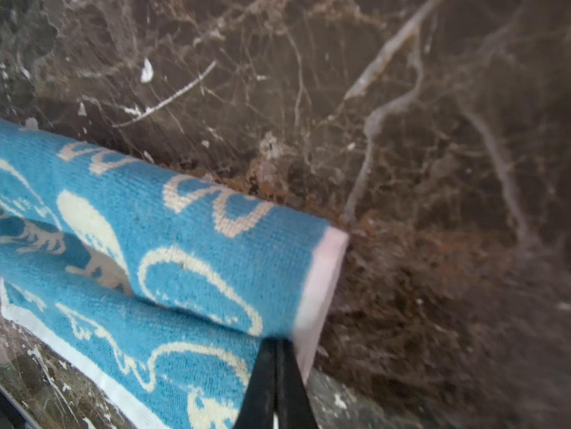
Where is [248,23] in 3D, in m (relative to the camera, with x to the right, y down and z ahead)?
(-0.012, -0.059, 0.078)

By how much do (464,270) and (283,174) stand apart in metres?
0.060

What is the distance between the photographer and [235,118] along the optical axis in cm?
8.7

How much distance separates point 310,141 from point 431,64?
3.6cm

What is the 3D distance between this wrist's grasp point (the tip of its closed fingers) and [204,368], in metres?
0.032

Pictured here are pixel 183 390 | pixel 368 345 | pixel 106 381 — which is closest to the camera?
pixel 368 345

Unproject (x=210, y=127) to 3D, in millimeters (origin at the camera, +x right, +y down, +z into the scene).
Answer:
(-29, -32, 92)

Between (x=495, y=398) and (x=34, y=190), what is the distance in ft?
0.649

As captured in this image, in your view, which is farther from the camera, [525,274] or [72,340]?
[72,340]

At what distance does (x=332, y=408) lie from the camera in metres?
0.097

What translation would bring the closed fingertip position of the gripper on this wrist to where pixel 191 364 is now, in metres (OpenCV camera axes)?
(-0.037, 0.011, 0.010)

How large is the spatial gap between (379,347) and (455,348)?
0.071ft

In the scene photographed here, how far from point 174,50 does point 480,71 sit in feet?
0.325

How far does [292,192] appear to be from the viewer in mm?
85

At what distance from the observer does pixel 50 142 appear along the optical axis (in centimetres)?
10.4

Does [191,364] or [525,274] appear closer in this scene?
[525,274]

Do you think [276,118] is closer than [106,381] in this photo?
Yes

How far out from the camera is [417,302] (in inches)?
3.01

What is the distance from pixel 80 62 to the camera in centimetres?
11.3

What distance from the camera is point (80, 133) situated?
4.90 inches

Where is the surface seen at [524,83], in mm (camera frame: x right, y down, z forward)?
(54, -28, 57)

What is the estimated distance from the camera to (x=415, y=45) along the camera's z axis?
63mm

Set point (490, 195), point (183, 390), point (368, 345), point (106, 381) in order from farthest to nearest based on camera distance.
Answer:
point (106, 381) > point (183, 390) > point (368, 345) > point (490, 195)

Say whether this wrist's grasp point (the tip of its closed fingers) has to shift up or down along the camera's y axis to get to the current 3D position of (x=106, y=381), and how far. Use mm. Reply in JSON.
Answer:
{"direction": "down", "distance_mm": 54}

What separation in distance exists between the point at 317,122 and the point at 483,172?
0.151 ft

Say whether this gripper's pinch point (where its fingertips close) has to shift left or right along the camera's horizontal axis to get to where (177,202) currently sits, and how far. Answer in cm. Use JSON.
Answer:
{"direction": "left", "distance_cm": 3.3}

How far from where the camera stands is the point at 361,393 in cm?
9.1
